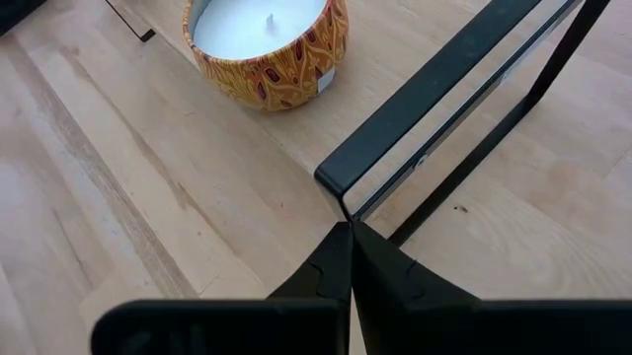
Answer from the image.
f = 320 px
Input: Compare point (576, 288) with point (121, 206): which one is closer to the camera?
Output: Point (576, 288).
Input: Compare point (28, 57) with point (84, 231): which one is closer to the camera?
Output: Point (84, 231).
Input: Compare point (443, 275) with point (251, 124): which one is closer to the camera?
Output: Point (443, 275).
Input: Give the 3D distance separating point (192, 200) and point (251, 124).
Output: 9.5 cm.
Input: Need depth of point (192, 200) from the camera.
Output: 30.8 cm.
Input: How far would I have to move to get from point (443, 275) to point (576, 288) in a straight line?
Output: 8.7 cm.
